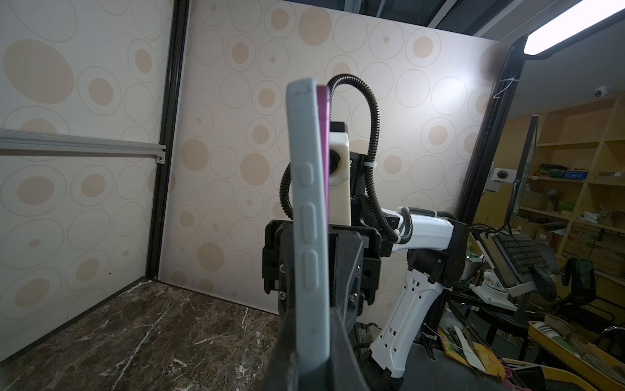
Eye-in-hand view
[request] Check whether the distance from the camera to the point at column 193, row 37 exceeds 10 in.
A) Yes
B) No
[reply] A
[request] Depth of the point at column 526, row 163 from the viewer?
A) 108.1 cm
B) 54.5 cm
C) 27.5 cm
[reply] B
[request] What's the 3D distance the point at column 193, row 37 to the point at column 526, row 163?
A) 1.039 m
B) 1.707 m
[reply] A
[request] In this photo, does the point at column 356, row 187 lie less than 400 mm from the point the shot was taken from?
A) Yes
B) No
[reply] A
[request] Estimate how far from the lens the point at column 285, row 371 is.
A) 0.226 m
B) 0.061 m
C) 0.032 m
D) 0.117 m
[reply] B
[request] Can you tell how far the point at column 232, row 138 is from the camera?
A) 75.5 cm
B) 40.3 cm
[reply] A
